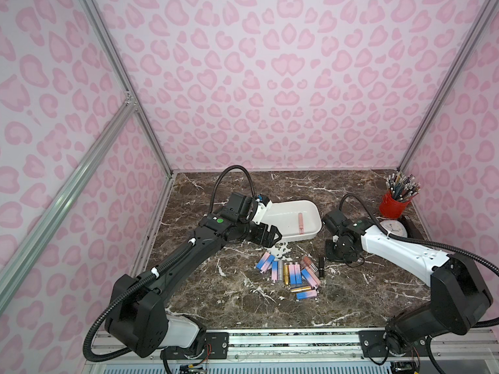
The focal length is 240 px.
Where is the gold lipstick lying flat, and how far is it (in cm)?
(296, 289), 85.5 cm
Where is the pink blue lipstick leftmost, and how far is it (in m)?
(266, 258), 0.920 m
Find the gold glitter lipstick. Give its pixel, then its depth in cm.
(286, 265), 90.9 cm
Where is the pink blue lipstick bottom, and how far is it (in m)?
(310, 294), 0.838 m
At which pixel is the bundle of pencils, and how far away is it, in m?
(405, 186), 0.924 m
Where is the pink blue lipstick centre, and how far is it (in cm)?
(295, 272), 88.6 cm
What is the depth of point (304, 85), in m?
0.95
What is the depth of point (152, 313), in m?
0.40
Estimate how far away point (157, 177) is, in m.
1.19
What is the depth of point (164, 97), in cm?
97.2
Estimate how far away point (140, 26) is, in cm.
79.2
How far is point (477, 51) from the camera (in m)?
0.81
